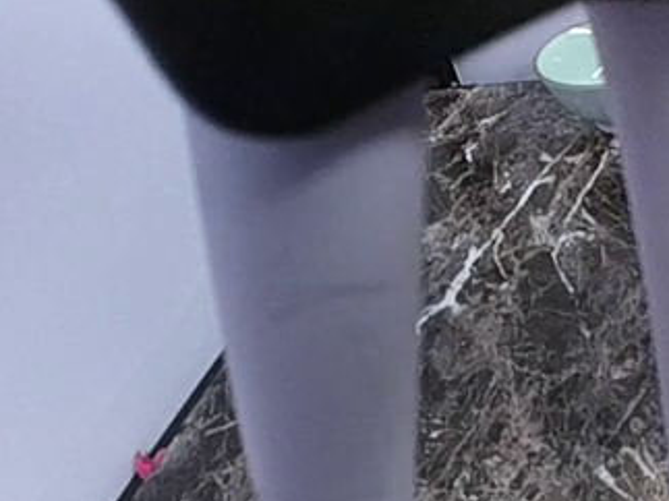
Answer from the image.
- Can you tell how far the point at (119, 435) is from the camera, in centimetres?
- 46.6 cm
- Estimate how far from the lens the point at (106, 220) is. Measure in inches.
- 18.2 in
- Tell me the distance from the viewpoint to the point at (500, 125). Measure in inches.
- 23.1 in
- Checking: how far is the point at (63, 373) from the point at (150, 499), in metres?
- 0.099 m
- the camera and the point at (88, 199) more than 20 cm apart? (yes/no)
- Yes
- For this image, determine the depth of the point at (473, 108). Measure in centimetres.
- 62.7 cm
